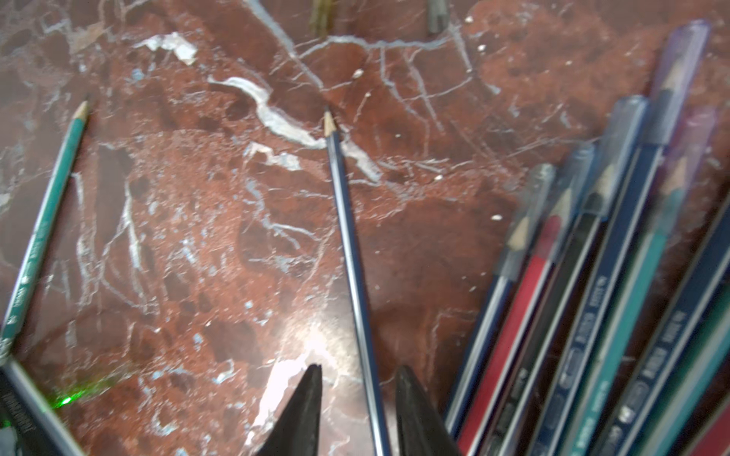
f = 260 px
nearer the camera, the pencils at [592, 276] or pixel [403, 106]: The pencils at [592, 276].
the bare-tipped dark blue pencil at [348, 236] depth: 12.7 cm.
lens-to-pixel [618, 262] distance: 9.6 cm.
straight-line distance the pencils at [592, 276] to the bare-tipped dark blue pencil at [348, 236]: 10.1 cm.
